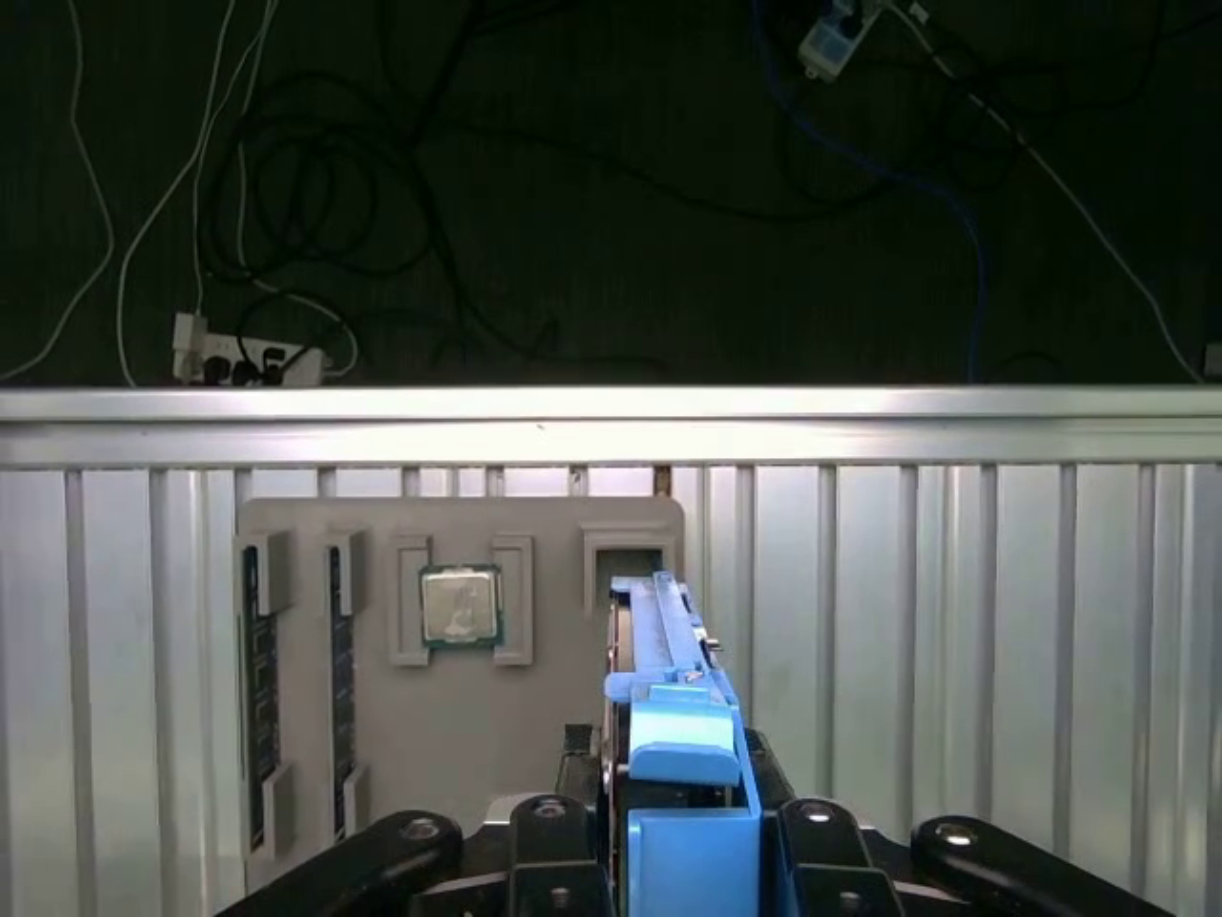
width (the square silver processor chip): 1.4 inches
